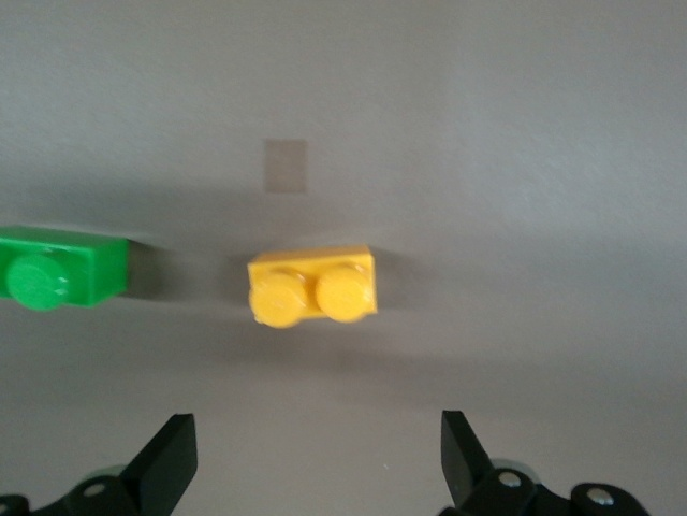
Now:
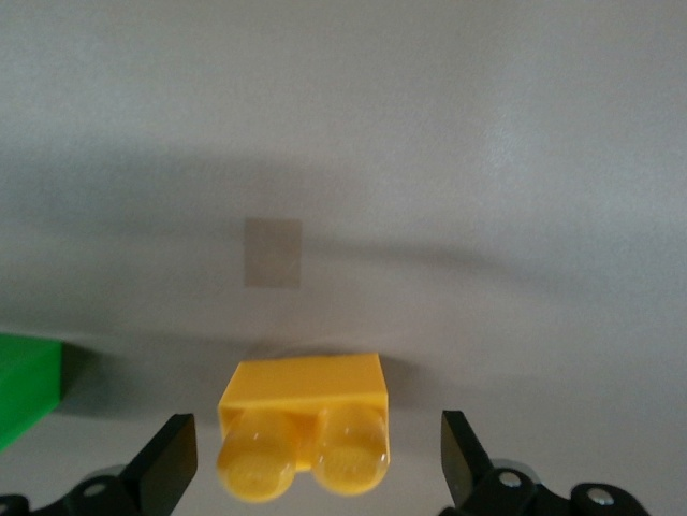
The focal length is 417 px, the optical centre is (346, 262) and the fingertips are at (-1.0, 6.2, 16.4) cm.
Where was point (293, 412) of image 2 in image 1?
[301, 271]
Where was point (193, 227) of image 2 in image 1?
[224, 147]
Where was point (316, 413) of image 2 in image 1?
[318, 270]
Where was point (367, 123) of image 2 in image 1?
[352, 65]
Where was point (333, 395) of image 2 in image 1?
[331, 257]
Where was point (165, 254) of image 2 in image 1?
[203, 168]
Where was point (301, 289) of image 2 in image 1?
[308, 194]
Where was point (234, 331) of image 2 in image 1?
[258, 227]
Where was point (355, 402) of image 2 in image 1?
[347, 261]
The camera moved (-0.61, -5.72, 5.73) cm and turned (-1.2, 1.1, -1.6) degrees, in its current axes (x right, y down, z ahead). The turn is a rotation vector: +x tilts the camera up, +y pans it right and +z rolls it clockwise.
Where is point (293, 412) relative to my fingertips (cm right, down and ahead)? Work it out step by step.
Match in image 1: (301, 271)
Lens distortion: small
Corrected for the turn = (301, 271) rotated by (1.2, -1.1, 1.6) degrees = (293, 261)
Disparity in y = 261 - 412 = -151 px
Pixels from centre = 261 - 262 = -1 px
Depth = (focal length * move down - pixels from centre * move ahead) / disparity = (417 * (-5.72) - (-1) * 5.73) / (-151) = (-2385.24 - (-5.73)) / (-151) = -2379.51 / (-151) = 15.8 cm
Right of the camera = (x - centre x) * depth / focal length = (293 - 346) * 15.8 / 417 = -2.0 cm
Down from the camera = (y - centre y) * depth / focal length = (412 - 262) * 15.8 / 417 = 5.7 cm
Offset = (right, down, depth) - fingertips = (-2.0, 5.7, 15.8) - (-1.0, 6.2, 16.4) = (-1.0, -0.5, -0.6) cm
Between the fingers? yes
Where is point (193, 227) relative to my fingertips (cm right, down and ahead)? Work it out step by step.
Match in image 1: (224, 147)
Lens distortion: small
Corrected for the turn = (224, 147) rotated by (1.2, -1.1, 1.6) degrees = (218, 133)
Disparity in y = 133 - 227 = -94 px
Pixels from centre = 133 - 262 = -129 px
Depth = (focal length * move down - pixels from centre * move ahead) / disparity = (417 * (-5.72) - (-129) * 5.73) / (-94) = (-2385.24 - (-739.17)) / (-94) = -1646.07 / (-94) = 17.5 cm
Right of the camera = (x - centre x) * depth / focal length = (193 - 346) * 17.5 / 417 = -6.4 cm
Down from the camera = (y - centre y) * depth / focal length = (227 - 262) * 17.5 / 417 = -1.5 cm
Offset = (right, down, depth) - fingertips = (-6.4, -1.5, 17.5) - (-1.0, 6.2, 16.4) = (-5.4, -7.7, 1.1) cm
Between the fingers? no
